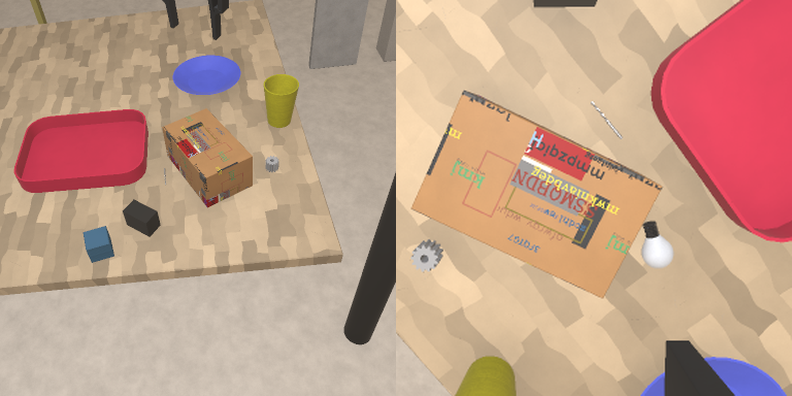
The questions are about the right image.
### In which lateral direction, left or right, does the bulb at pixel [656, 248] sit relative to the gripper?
The bulb at pixel [656, 248]? right.

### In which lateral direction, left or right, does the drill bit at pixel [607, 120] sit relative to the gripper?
The drill bit at pixel [607, 120]? right.

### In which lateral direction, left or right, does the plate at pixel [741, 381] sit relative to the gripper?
The plate at pixel [741, 381]? right.

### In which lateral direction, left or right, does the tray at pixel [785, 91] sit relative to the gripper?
The tray at pixel [785, 91]? right.

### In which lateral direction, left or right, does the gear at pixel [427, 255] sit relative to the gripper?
The gear at pixel [427, 255]? left.

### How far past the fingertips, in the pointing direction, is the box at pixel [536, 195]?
24.1 centimeters.

